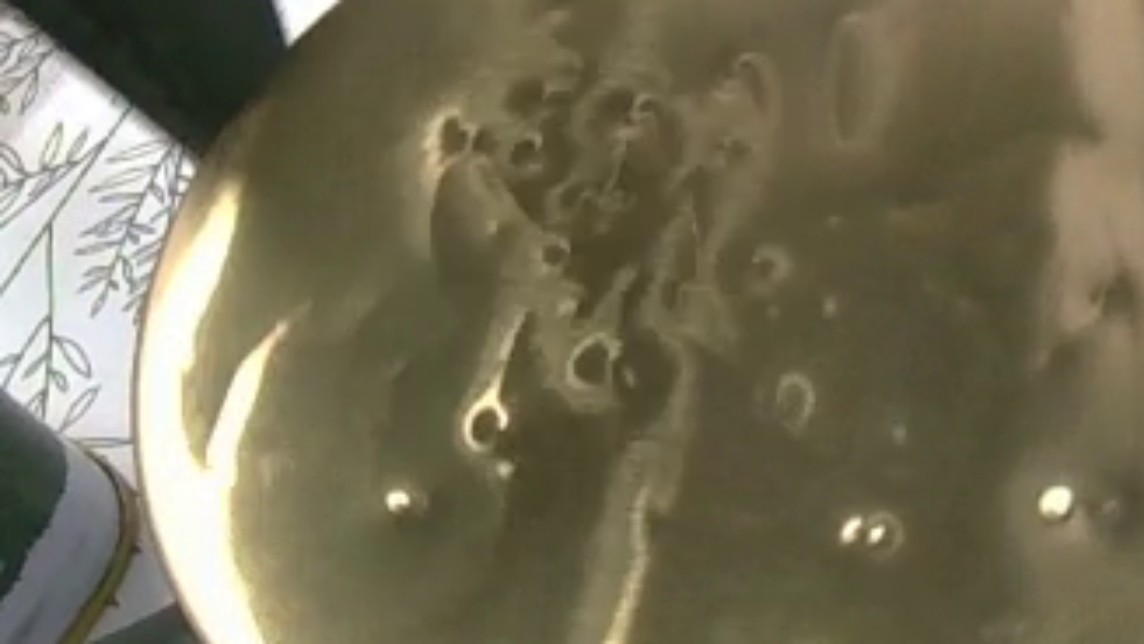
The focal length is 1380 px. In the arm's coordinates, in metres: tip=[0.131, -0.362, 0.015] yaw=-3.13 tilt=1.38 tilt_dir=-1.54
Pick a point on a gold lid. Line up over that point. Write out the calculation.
Gold lid: at (725, 337)
Spot straight below the gripper: (767, 553)
Error right in the image ≈ 0.003 m
Error up in the image ≈ -0.009 m, ignoring height (the point only appears above the landing spot because of the viewpoint)
Image right, in the arm's axes = (cos(yaw), sin(yaw)) = (cos(-3.13), sin(-3.13)) = (-1.000, -0.012)
Image up, in the arm's axes = (-sin(yaw), cos(yaw)) = (0.012, -1.000)
Move = error right · image right + error up · image up = 0.003 · (-1.000, -0.012) + (-0.009) · (0.012, -1.000) = (-0.003, 0.009) m
New position = tip + move = (0.131, -0.362) + (-0.003, 0.009) = (0.128, -0.353) m
Distance to move = √((-0.003)² + 0.009²) = 0.009 m
Lined up to begin with (within 0.02 m)? 0.009 < 0.02, so yes
